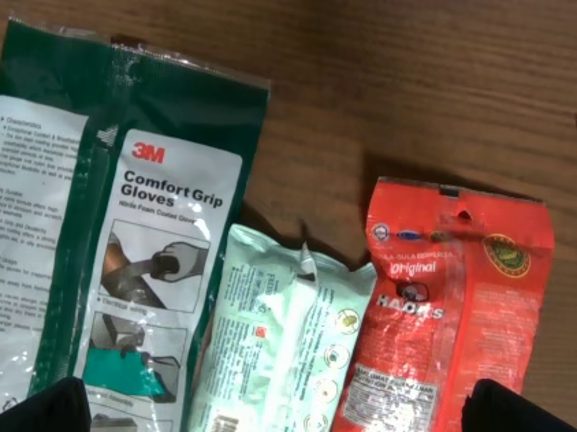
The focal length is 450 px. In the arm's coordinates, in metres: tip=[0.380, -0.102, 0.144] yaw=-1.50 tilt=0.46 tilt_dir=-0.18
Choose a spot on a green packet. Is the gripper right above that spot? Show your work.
Green packet: pixel (293, 298)
Where the gripper would land: (240, 310)
Offset right in the picture ~ 0.027 m
Offset up in the picture ~ 0.006 m
Picture right, in the arm's axes = (cos(yaw), sin(yaw)) = (cos(-1.50), sin(-1.50)) = (0.071, -0.997)
Picture up, in the arm's axes = (-sin(yaw), cos(yaw)) = (0.997, 0.071)
Move = offset right * picture right + offset up * picture up = 0.027 * (0.071, -0.997) + 0.006 * (0.997, 0.071) = (0.008, -0.026) m
Target = tip + move = (0.380, -0.102) + (0.008, -0.026) = (0.388, -0.128) m
Distance to move = sqrt(0.008**2 + (-0.026)**2) = 0.027 m
Lined up (within 0.02 m)? 0.027 >= 0.02, so no
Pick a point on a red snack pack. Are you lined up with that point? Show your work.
Red snack pack: pixel (460, 241)
Where the gripper would land: (240, 310)
Offset right in the picture ~ 0.114 m
Offset up in the picture ~ 0.035 m
Picture right, in the arm's axes = (cos(yaw), sin(yaw)) = (cos(-1.50), sin(-1.50)) = (0.071, -0.997)
Picture up, in the arm's axes = (-sin(yaw), cos(yaw)) = (0.997, 0.071)
Move = offset right * picture right + offset up * picture up = 0.114 * (0.071, -0.997) + 0.035 * (0.997, 0.071) = (0.043, -0.111) m
Target = tip + move = (0.380, -0.102) + (0.043, -0.111) = (0.423, -0.213) m
Distance to move = sqrt(0.043**2 + (-0.111)**2) = 0.119 m
Lined up (within 0.02 m)? 0.119 >= 0.02, so no
